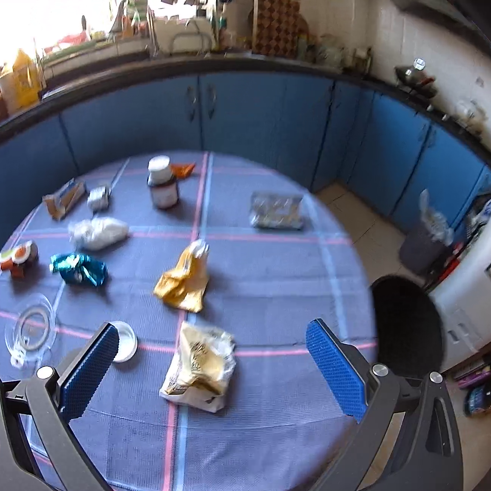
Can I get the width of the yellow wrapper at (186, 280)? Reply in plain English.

I'd estimate 0.046 metres.

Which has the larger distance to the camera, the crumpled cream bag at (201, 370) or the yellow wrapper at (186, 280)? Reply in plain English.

The yellow wrapper is farther.

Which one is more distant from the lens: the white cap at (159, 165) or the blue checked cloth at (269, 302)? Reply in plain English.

The white cap, I'd say.

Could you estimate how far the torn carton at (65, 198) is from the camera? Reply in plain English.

That's 0.335 metres.

